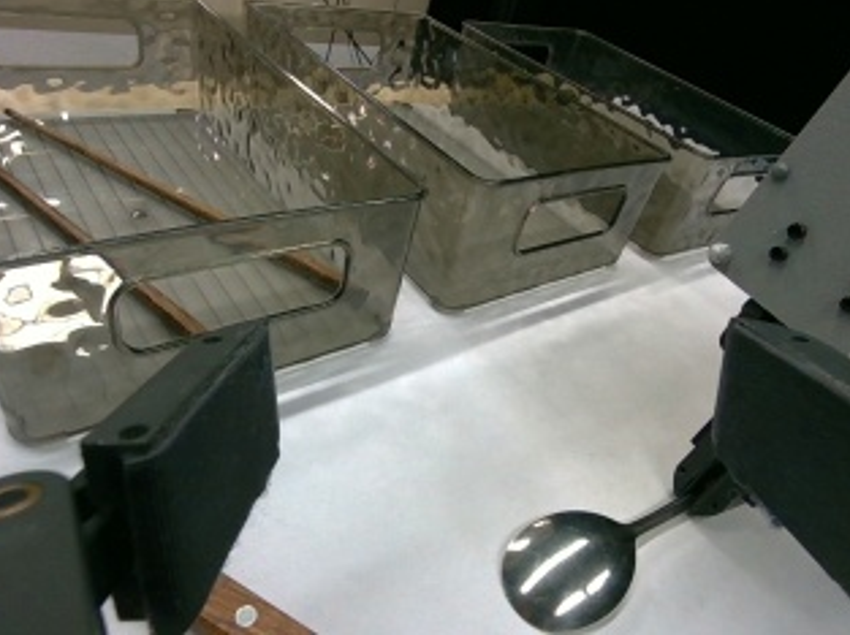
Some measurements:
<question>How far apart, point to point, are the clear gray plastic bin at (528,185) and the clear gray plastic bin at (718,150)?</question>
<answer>Approximately 311 mm.</answer>
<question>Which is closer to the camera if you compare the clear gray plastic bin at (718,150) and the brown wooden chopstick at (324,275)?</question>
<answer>The brown wooden chopstick, it seems.</answer>
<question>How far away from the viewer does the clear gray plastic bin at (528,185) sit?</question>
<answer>Maybe 269 mm.</answer>
